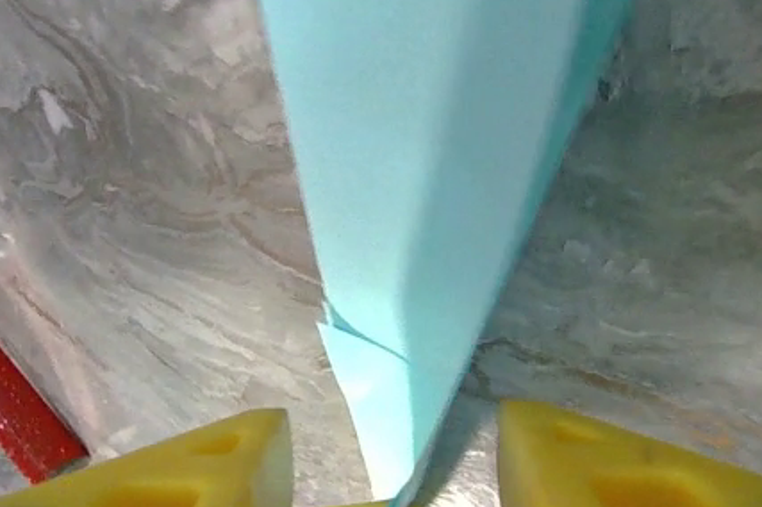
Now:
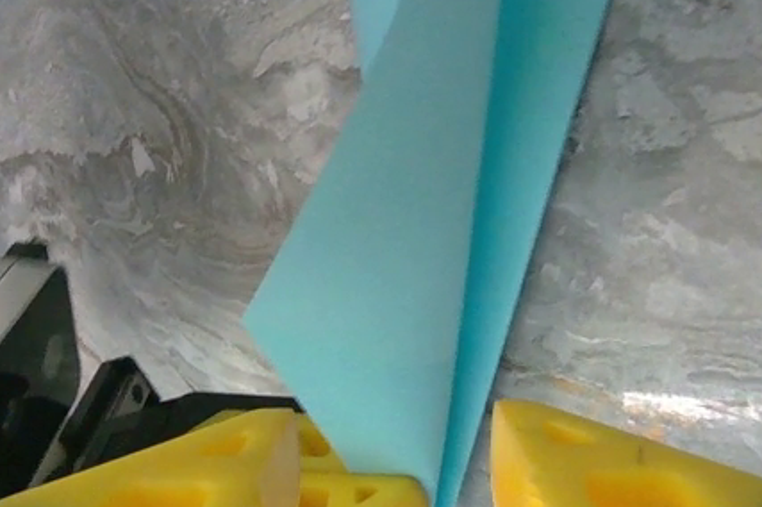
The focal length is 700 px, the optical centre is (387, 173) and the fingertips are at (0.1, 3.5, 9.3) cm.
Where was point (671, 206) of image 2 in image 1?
[753, 171]
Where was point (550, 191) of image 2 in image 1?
[568, 152]
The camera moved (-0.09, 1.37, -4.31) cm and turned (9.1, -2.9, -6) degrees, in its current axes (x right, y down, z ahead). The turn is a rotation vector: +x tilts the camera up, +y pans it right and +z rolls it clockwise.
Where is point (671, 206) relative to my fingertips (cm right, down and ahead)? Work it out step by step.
Match in image 1: (753, 171)
Lens distortion: small
Corrected for the turn = (753, 171) rotated by (-9.1, 2.9, 6) degrees = (798, 327)
Parallax in x = 798 − 671 = 127 px
Pixels from centre = 798 − 387 = 411 px
Depth = (focal length × move right − pixels from centre × move ahead) / parallax = (700 × (-0.09) − 411 × (-4.31)) / 127 = (-63 − (-1771.41)) / 127 = 1708.41 / 127 = 13.5 cm
Right of the camera = (x − centre x) × depth / focal length = (671 − 387) × 13.5 / 700 = 5.5 cm
Down from the camera = (y − centre y) × depth / focal length = (206 − 173) × 13.5 / 700 = 0.6 cm
From the fingertips = (right, down, depth) − fingertips = (5.5, 0.6, 13.5) − (0.1, 3.5, 9.3) = (5.4, -2.9, 4.2) cm
Is that point where the fingertips would close? no
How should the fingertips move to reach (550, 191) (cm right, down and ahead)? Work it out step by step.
Match in image 1: (568, 152)
Lens distortion: small
Corrected for the turn = (568, 152) rotated by (-9.1, 2.9, 6) degrees = (604, 286)
Parallax in y = 286 − 191 = 95 px
Pixels from centre = 286 − 173 = 113 px
Depth = (focal length × move down − pixels from centre × move ahead) / parallax = (700 × 1.37 − 113 × (-4.31)) / 95 = (959 − (-487.03)) / 95 = 1446.03 / 95 = 15.2 cm
Right of the camera = (x − centre x) × depth / focal length = (550 − 387) × 15.2 / 700 = 3.5 cm
Down from the camera = (y − centre y) × depth / focal length = (191 − 173) × 15.2 / 700 = 0.4 cm
From the fingertips = (right, down, depth) − fingertips = (3.5, 0.4, 15.2) − (0.1, 3.5, 9.3) = (3.4, -3.1, 5.9) cm
Is that point where the fingertips would close? no
